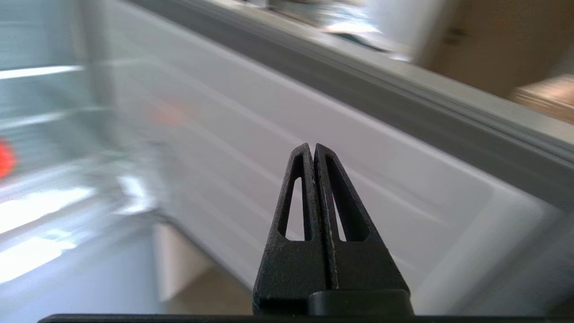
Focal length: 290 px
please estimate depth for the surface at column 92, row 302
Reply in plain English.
Relative to the camera, the surface at column 92, row 302 sits at a depth of 45.8 centimeters.
